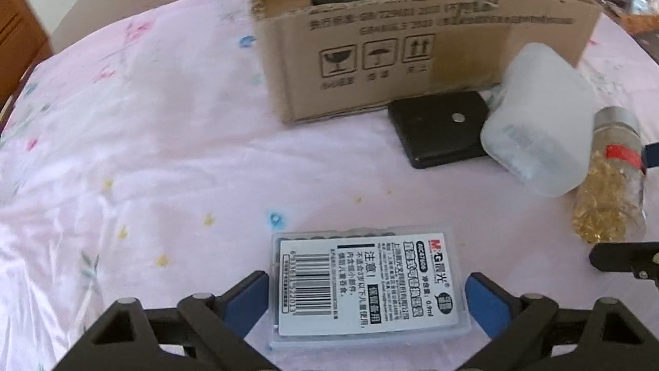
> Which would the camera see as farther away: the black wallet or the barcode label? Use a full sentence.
Looking at the black wallet and the barcode label, the one further back is the black wallet.
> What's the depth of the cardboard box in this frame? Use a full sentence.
The estimated depth of the cardboard box from the camera is 18.8 centimetres.
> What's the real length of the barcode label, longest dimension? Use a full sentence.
The true length of the barcode label, not its pixel size, is 7.7 centimetres.
